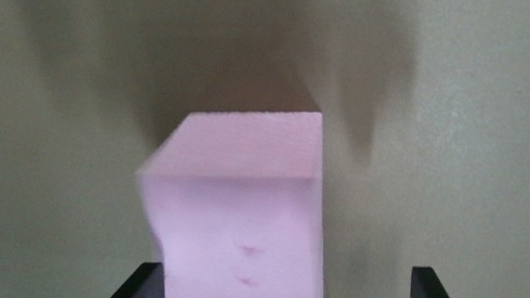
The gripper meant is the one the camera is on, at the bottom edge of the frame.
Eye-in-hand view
How much should the claw move across and up or down to aim at the pink block at <230, 186>?
=> left: 0.6 inches, up: 1.8 inches
